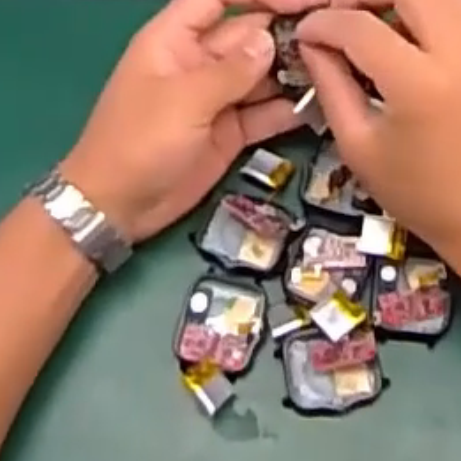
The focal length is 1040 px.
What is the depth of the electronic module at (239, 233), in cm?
50.5
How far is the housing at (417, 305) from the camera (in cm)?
49.5
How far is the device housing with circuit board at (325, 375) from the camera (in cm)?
47.8
